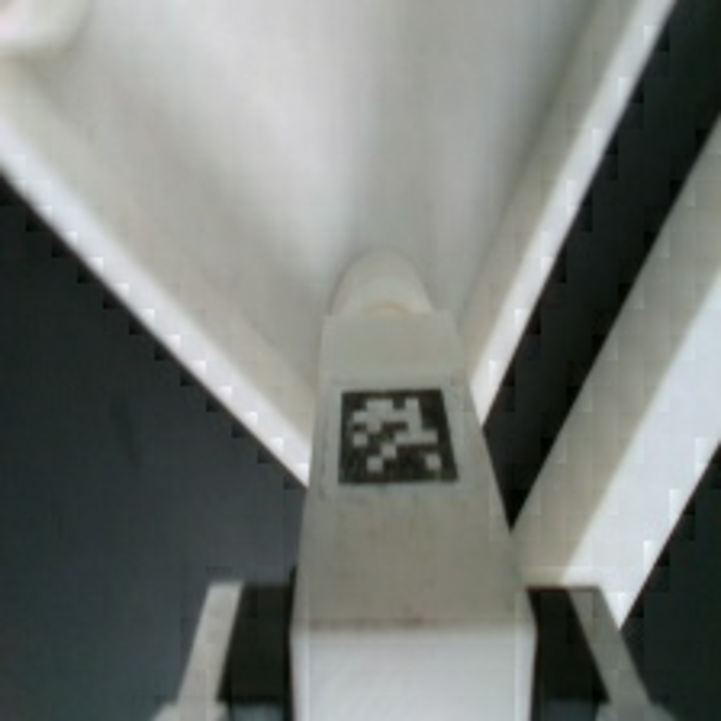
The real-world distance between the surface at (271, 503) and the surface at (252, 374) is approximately 3 cm.
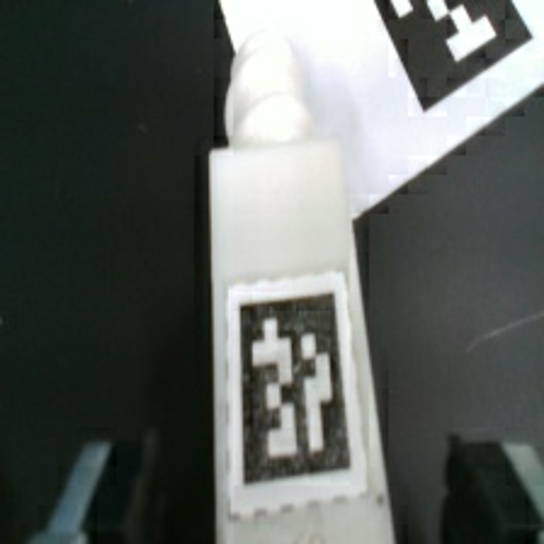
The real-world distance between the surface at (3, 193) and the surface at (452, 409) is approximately 14 cm.
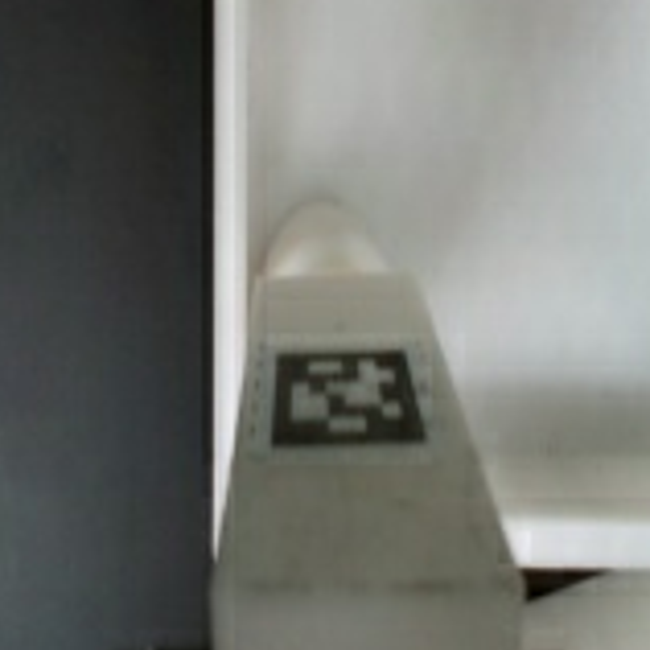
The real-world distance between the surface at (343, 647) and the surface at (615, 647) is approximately 13 cm.
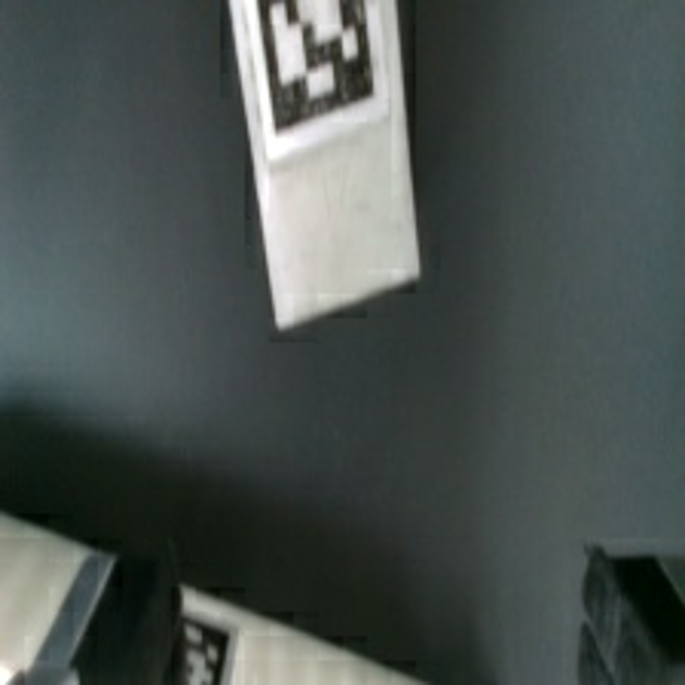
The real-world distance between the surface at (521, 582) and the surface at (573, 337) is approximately 4 cm.
